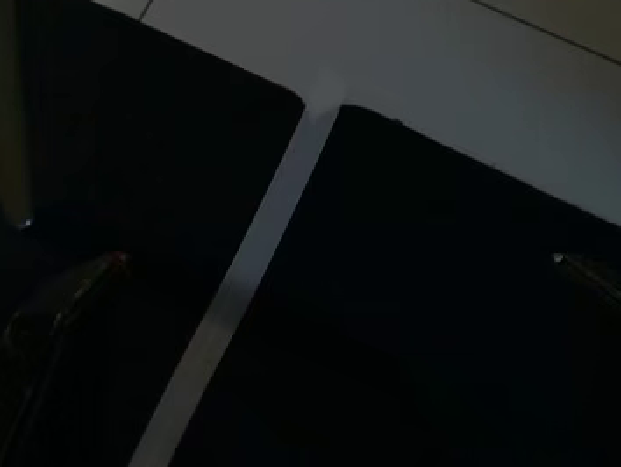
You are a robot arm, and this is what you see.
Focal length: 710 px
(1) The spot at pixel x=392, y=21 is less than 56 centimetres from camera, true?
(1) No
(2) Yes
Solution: 1
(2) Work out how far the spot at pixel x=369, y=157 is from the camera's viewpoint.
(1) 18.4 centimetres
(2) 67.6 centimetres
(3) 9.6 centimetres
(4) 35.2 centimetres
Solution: 2
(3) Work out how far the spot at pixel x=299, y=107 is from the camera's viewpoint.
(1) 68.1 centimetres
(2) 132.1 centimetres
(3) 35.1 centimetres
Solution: 1
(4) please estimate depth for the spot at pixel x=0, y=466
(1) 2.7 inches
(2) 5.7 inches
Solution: 1
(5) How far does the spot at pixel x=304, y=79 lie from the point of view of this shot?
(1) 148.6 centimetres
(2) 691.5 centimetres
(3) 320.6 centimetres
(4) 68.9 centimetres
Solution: 4
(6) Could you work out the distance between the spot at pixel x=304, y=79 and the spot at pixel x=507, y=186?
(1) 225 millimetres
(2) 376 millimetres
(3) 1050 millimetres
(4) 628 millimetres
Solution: 1
